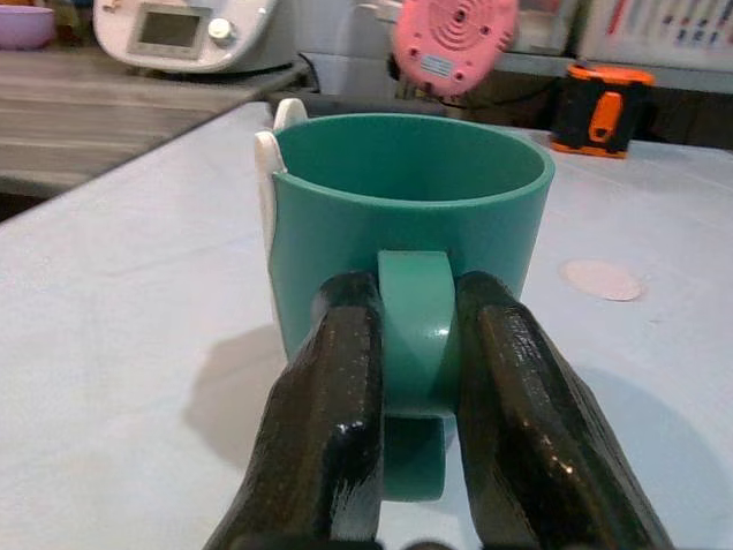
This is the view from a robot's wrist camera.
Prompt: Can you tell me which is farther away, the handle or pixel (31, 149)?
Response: pixel (31, 149)

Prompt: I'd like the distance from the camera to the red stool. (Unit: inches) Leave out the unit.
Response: no red stool in view

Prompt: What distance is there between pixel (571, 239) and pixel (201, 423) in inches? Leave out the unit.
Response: 10.7

